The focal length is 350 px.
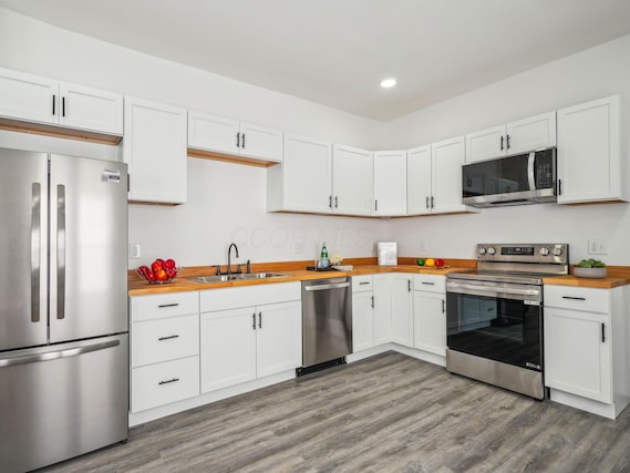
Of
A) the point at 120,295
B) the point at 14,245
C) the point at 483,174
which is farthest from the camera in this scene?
the point at 483,174

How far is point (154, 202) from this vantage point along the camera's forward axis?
2.75m

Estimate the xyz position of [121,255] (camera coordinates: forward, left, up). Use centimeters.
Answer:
(217, 124, -12)

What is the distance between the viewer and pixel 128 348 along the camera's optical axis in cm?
224

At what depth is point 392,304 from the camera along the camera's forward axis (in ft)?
13.0

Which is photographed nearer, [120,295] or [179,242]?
[120,295]

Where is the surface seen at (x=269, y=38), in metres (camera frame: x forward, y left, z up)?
(2.78, 0.37, 1.59)

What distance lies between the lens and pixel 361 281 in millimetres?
3697

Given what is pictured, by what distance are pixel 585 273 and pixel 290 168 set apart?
8.69ft

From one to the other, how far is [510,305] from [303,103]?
9.74 ft

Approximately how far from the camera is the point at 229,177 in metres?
3.46

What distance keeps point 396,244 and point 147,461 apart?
3.61 meters

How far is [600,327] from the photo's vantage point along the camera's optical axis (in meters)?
2.55

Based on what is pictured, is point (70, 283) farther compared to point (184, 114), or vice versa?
point (184, 114)

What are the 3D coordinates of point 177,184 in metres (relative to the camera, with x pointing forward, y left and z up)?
(2.78, 1.12, 0.42)

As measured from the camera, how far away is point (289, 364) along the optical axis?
3.13 m

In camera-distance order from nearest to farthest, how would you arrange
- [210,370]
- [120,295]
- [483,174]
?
[120,295] < [210,370] < [483,174]

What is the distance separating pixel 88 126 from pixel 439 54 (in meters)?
2.90

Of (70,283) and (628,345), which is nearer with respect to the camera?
(70,283)

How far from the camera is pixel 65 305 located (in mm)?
1968

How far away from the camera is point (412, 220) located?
4.57 meters

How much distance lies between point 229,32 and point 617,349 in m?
3.74

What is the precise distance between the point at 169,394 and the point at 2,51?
2.70 m
